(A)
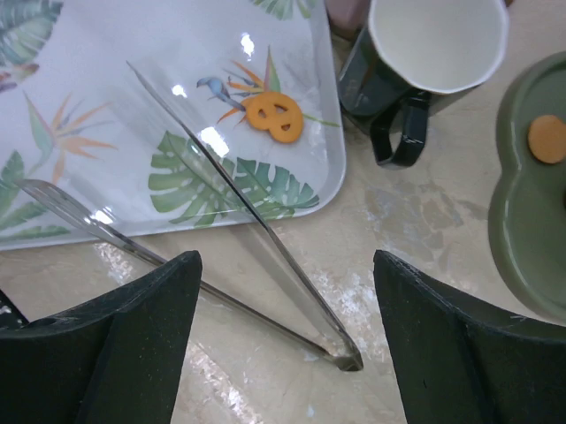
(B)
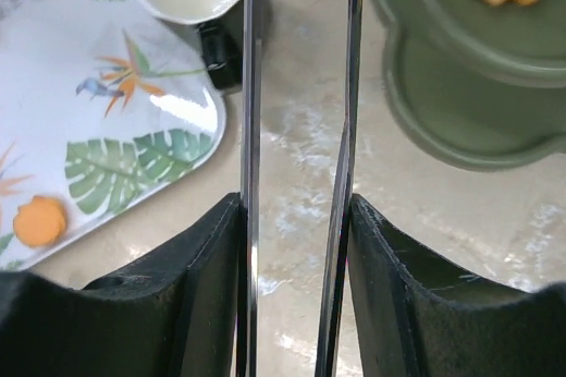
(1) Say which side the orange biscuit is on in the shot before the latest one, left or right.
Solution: right
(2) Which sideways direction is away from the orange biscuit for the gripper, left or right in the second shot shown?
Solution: right
